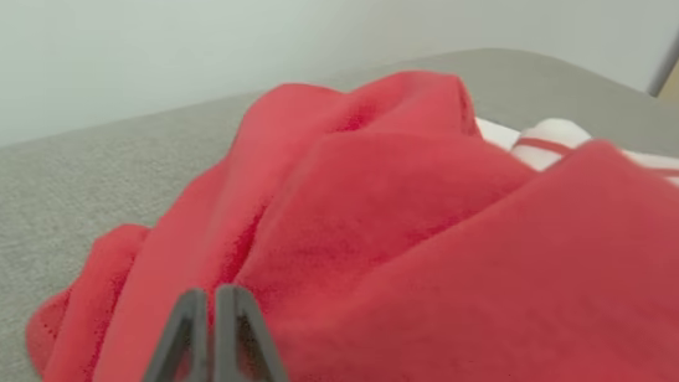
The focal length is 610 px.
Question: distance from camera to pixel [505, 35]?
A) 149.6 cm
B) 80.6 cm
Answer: B

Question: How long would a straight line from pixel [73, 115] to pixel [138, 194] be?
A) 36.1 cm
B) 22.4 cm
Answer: B

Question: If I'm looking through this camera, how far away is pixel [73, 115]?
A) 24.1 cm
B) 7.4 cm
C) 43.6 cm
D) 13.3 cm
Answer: C

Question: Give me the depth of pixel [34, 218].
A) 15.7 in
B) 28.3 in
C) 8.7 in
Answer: C

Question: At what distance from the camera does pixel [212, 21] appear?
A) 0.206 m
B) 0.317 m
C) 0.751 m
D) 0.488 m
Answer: D

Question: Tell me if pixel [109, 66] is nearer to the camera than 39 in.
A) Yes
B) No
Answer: A

